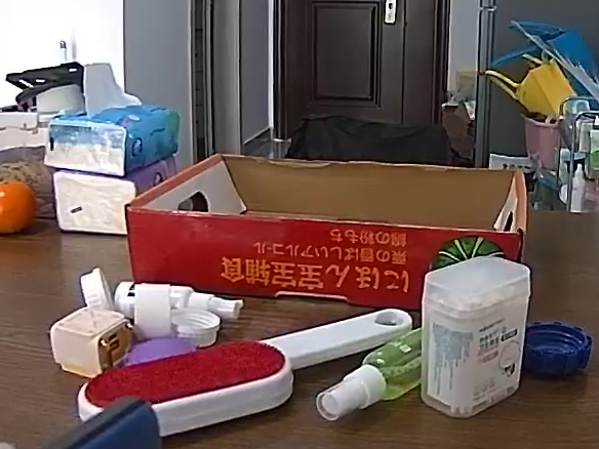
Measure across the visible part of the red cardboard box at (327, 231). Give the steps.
True span ≈ 32.5 cm
Opposite edges: (126, 217), (524, 246)
Span in the image = √((524 - 126)² + (246 - 217)²) = 399 px
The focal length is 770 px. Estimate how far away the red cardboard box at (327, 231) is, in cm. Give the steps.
Distance = focal length · true span / span in the image = 770 · 32.5 / 399 = 62.7 cm
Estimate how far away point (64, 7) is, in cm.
284.5
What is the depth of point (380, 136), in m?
2.080
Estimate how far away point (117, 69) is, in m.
2.891
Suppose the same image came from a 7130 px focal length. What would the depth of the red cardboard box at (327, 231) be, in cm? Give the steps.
Distance = focal length · true span / span in the image = 7130 · 32.5 / 399 = 580.8 cm
